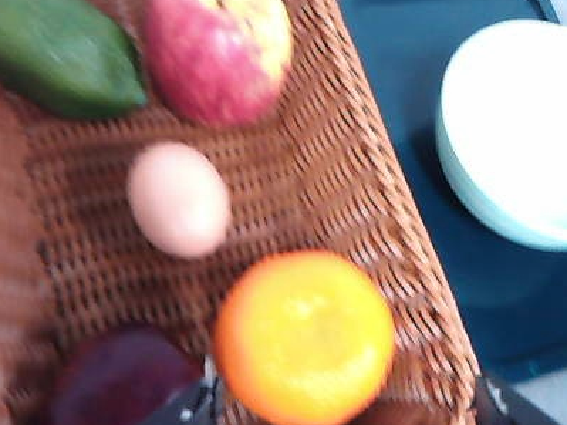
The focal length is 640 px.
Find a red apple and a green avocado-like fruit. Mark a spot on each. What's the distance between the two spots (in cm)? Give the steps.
Red apple: at (216, 23), depth ≈ 29.1 cm
Green avocado-like fruit: at (46, 41), depth ≈ 28.7 cm
Offset across the image ≈ 7.5 cm
Depth offset = 29.1 - 28.7 = 0.4 cm
Straight-line distance = sqrt(offset across the image^2 + depth offset^2) = sqrt(7.5^2 + 0.4^2) = 7.5 cm
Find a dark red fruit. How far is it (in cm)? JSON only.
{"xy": [125, 371], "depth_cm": 23.6}
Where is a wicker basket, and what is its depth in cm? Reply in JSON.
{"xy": [40, 260], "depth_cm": 29.8}
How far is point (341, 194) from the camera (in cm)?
32.7
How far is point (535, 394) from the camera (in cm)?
35.5
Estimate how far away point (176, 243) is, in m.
0.29
